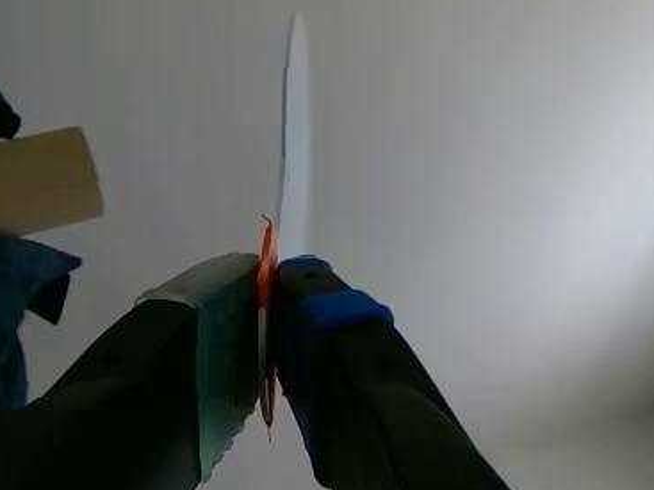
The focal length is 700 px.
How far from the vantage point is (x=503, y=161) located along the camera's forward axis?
49.77 inches

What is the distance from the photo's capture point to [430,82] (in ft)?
3.560

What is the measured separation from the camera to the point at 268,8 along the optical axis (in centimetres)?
91.7

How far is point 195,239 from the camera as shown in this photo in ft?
3.973

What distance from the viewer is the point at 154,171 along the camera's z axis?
1.073m

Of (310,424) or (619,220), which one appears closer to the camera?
(310,424)

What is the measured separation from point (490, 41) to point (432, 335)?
80.2 cm

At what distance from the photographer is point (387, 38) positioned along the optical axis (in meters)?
1.000

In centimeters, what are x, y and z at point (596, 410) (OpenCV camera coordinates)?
(89.0, 54.9, 227.4)

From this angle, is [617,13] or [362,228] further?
[362,228]

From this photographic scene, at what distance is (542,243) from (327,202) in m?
0.537

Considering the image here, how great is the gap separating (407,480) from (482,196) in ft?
4.247

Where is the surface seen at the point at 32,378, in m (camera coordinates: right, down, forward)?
(-0.584, 0.266, 1.379)

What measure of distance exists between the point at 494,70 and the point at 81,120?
62.5cm

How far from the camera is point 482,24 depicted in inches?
40.32

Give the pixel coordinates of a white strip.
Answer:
[291,106]

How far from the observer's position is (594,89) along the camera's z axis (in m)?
1.188

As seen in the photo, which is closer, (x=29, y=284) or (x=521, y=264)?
(x=29, y=284)
